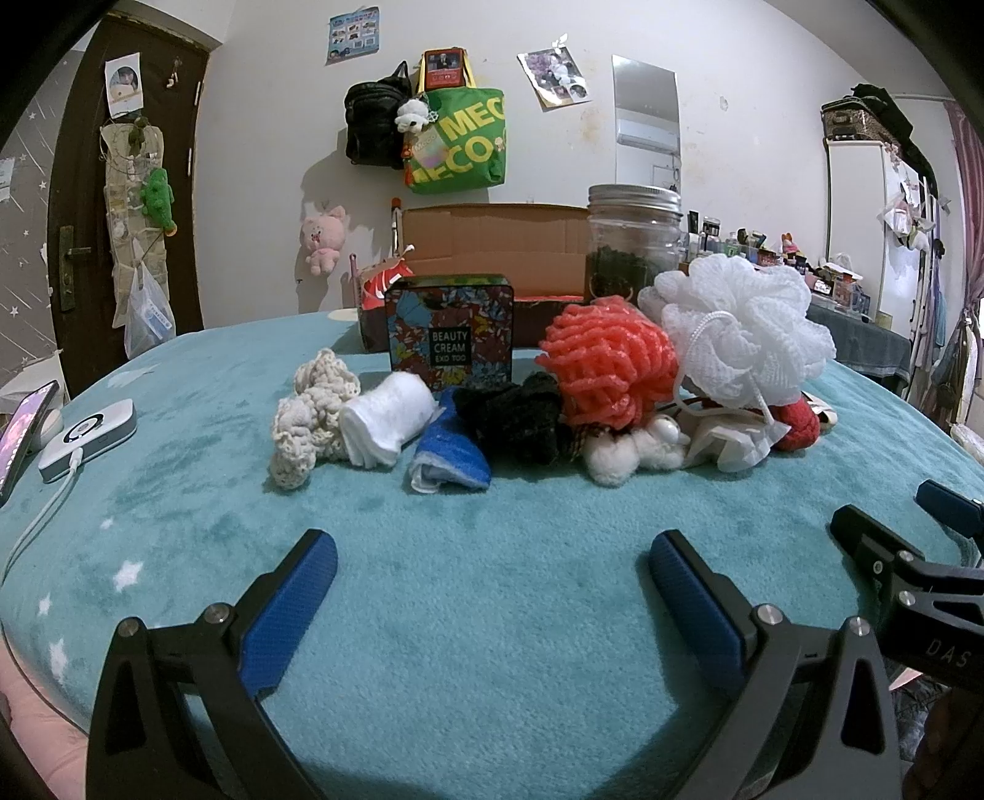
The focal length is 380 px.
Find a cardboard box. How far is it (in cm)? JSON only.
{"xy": [449, 328], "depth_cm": 19.2}
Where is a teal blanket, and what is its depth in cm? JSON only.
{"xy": [493, 645], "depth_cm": 8.2}
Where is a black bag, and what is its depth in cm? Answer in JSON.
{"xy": [374, 143], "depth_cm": 90.3}
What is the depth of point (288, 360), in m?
0.29
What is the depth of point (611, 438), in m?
0.15
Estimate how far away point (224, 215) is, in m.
1.06
